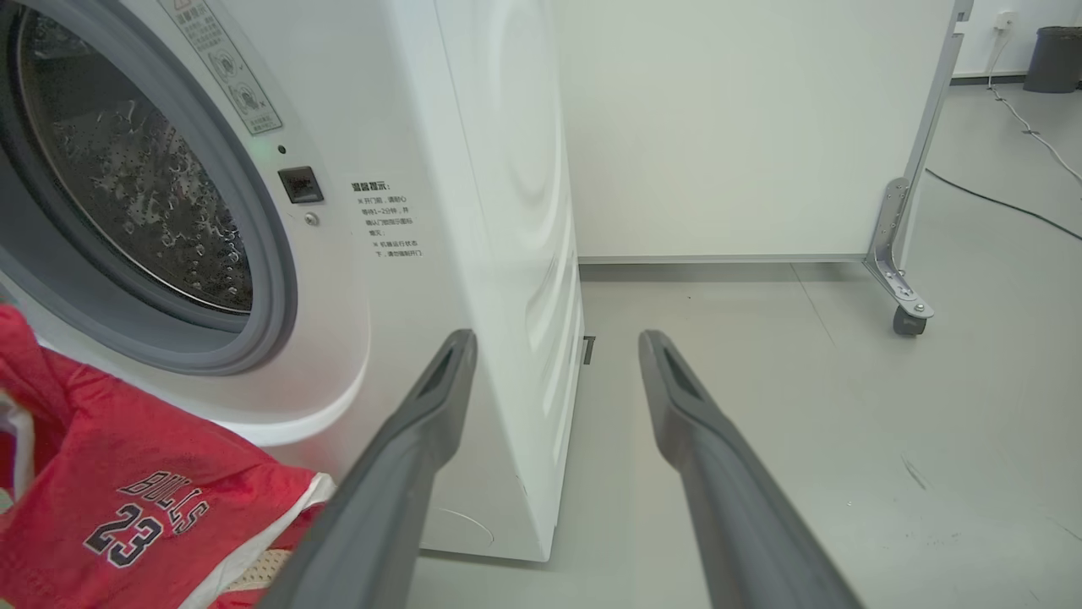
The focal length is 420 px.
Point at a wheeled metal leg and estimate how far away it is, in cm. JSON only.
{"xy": [915, 311], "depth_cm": 69.6}
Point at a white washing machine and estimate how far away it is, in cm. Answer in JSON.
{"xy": [283, 163], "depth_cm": 24.6}
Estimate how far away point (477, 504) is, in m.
0.422
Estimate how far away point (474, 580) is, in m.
0.507
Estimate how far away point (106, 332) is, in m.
0.388
